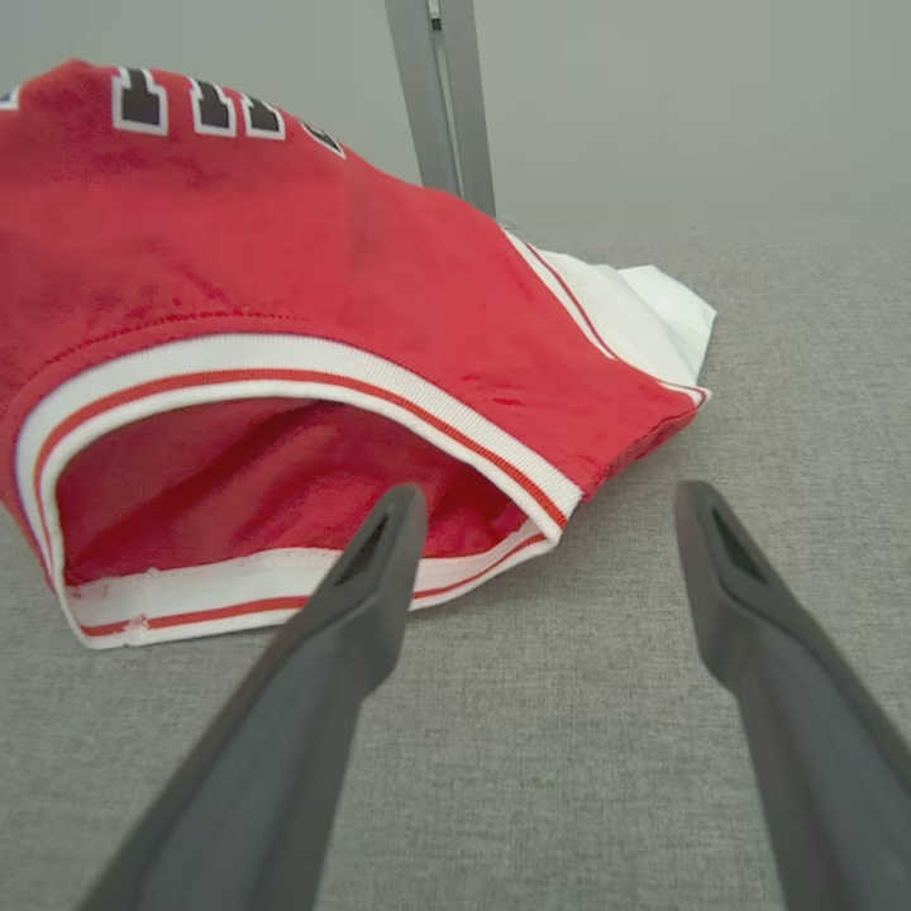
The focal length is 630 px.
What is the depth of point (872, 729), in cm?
6.4
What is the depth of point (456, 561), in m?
0.197
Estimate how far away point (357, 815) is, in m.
0.155
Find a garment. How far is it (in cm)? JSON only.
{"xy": [248, 337], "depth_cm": 16.3}
